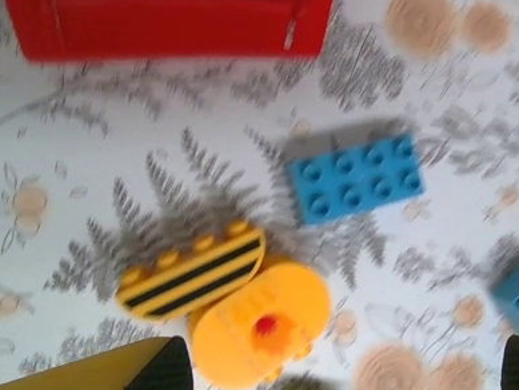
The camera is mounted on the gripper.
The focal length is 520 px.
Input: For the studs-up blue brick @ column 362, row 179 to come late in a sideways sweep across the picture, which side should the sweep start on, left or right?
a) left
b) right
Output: a) left
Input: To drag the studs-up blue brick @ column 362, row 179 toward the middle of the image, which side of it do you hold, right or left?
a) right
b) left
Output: b) left
